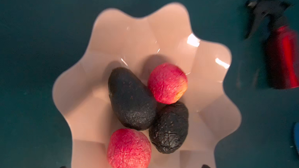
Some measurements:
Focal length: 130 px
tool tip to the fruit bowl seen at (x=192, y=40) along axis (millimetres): 143
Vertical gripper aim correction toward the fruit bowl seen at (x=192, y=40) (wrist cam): up
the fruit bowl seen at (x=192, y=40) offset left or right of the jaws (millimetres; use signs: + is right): 90
